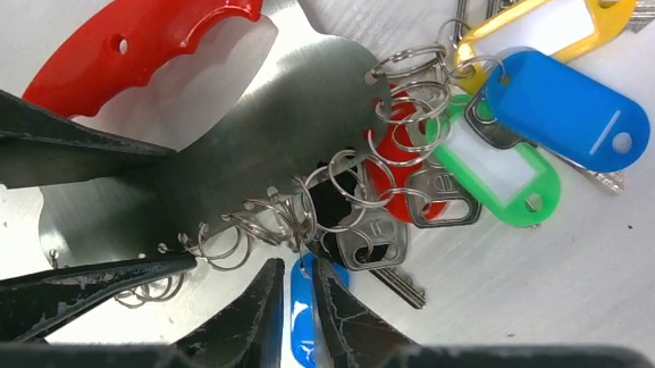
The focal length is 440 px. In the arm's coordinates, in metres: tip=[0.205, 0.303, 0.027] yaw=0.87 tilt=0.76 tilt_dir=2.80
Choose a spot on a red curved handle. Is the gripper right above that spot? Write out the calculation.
Red curved handle: at (158, 22)
Where the gripper would land: (306, 258)
Gap right in the picture ~ -0.048 m
Gap up in the picture ~ 0.080 m
Picture right, in the arm's axes = (cos(yaw), sin(yaw)) = (cos(0.87), sin(0.87)) = (0.645, 0.764)
Picture up, in the arm's axes = (-sin(yaw), cos(yaw)) = (-0.764, 0.645)
Move = gap right * picture right + gap up * picture up = -0.048 * (0.645, 0.764) + 0.080 * (-0.764, 0.645) = (-0.092, 0.015) m
Target = tip + move = (0.205, 0.303) + (-0.092, 0.015) = (0.113, 0.318) m
Distance to move = sqrt((-0.092)**2 + 0.015**2) = 0.093 m
Lined up (within 0.02 m)? 0.093 >= 0.02, so no
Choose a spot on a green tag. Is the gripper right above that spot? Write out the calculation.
Green tag: at (513, 181)
Where the gripper would land: (306, 258)
Gap right in the picture ~ 0.065 m
Gap up in the picture ~ 0.030 m
Picture right, in the arm's axes = (cos(yaw), sin(yaw)) = (cos(0.87), sin(0.87)) = (0.645, 0.764)
Picture up, in the arm's axes = (-sin(yaw), cos(yaw)) = (-0.764, 0.645)
Move = gap right * picture right + gap up * picture up = 0.065 * (0.645, 0.764) + 0.030 * (-0.764, 0.645) = (0.019, 0.069) m
Target = tip + move = (0.205, 0.303) + (0.019, 0.069) = (0.224, 0.372) m
Distance to move = sqrt(0.019**2 + 0.069**2) = 0.072 m
Lined up (within 0.02 m)? 0.072 >= 0.02, so no
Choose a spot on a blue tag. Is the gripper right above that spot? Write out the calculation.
Blue tag: at (546, 101)
Where the gripper would land: (306, 258)
Gap right in the picture ~ 0.071 m
Gap up in the picture ~ 0.054 m
Picture right, in the arm's axes = (cos(yaw), sin(yaw)) = (cos(0.87), sin(0.87)) = (0.645, 0.764)
Picture up, in the arm's axes = (-sin(yaw), cos(yaw)) = (-0.764, 0.645)
Move = gap right * picture right + gap up * picture up = 0.071 * (0.645, 0.764) + 0.054 * (-0.764, 0.645) = (0.005, 0.089) m
Target = tip + move = (0.205, 0.303) + (0.005, 0.089) = (0.210, 0.392) m
Distance to move = sqrt(0.005**2 + 0.089**2) = 0.089 m
Lined up (within 0.02 m)? 0.089 >= 0.02, so no
